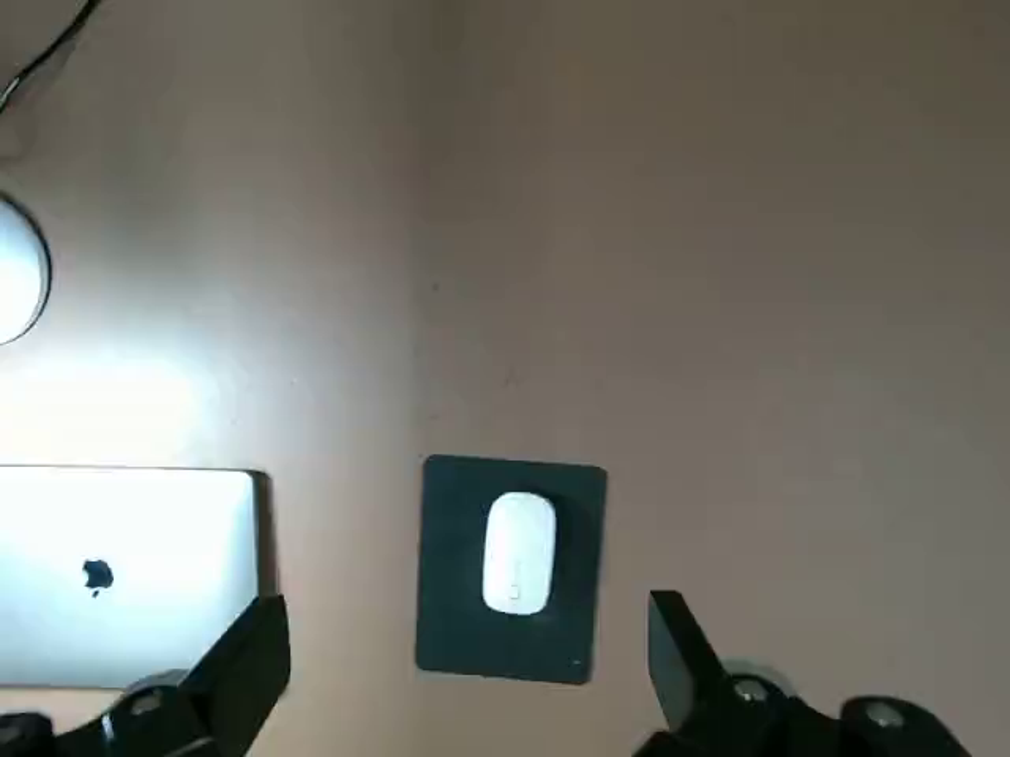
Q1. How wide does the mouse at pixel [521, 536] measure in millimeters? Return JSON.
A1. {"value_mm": 60}

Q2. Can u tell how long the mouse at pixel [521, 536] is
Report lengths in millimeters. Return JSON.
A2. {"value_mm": 111}

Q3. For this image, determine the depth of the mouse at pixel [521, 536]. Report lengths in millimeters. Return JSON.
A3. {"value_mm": 526}

